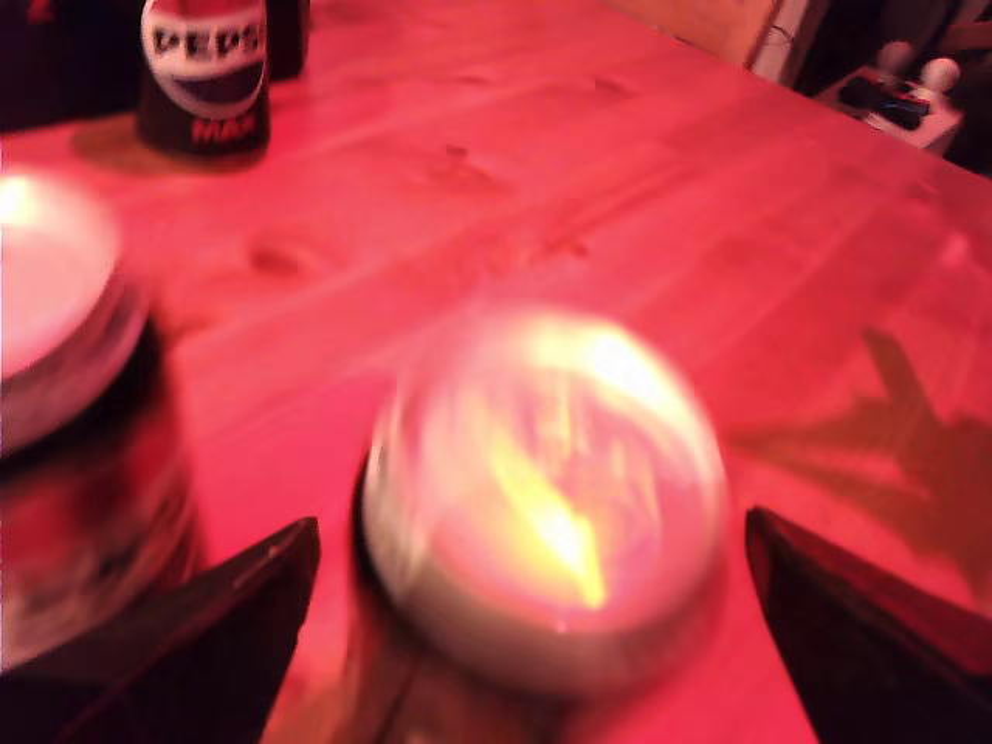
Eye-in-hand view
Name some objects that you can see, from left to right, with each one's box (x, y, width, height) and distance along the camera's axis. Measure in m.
1. metal beverage can: [0, 172, 203, 498], 0.126 m
2. black Pepsi can: [138, 0, 133, 158], 0.326 m

